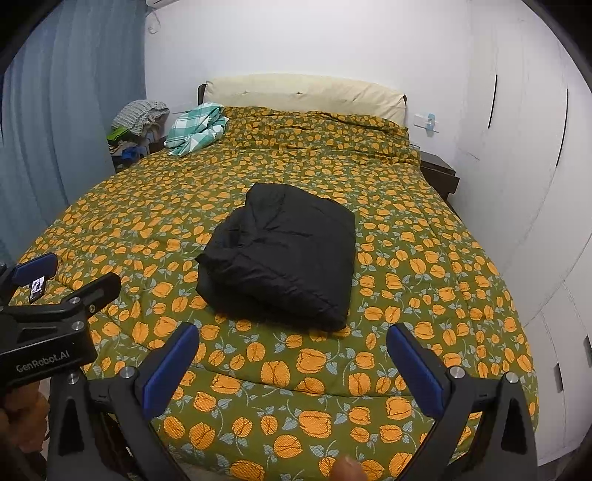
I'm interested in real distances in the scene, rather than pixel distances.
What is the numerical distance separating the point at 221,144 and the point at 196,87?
916 mm

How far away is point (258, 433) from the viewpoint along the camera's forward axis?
0.870ft

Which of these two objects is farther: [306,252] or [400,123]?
[400,123]

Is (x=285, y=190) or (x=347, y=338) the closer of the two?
(x=347, y=338)

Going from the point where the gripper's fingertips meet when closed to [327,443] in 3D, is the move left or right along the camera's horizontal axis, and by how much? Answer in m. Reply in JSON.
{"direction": "right", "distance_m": 0.052}

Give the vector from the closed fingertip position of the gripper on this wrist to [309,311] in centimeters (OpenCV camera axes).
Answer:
(2.7, 5.8, 24.6)

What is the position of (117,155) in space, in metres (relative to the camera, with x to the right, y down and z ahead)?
(-1.575, -0.898, 1.443)

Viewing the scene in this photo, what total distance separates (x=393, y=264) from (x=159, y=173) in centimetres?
117.4

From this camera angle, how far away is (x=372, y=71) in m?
1.273

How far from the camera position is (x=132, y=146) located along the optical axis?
5.062 ft

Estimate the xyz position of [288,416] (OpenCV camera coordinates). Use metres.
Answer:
(-0.007, 0.251, 0.289)

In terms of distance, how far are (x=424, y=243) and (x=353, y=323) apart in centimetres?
37.7

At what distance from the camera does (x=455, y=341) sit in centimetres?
36.2

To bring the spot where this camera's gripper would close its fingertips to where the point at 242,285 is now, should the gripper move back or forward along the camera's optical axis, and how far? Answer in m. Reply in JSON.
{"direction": "forward", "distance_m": 0.239}

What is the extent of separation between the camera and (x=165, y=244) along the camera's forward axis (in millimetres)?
582

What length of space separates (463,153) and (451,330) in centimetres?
196.3

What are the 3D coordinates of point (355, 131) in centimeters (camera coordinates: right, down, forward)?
(41.8, -83.4, 132.5)

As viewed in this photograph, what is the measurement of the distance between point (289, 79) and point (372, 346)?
1.804 metres

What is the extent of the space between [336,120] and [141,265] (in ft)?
4.839

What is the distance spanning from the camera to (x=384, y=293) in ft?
1.580

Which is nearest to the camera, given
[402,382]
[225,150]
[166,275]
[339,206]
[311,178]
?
[402,382]

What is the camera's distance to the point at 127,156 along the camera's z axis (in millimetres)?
1522

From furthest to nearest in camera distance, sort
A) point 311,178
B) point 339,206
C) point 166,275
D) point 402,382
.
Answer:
point 311,178, point 339,206, point 166,275, point 402,382

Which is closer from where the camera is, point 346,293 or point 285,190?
point 346,293

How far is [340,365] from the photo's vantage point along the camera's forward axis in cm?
36.0

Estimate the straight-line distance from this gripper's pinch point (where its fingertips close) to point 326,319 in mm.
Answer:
265

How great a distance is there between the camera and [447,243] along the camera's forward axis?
60.8 centimetres
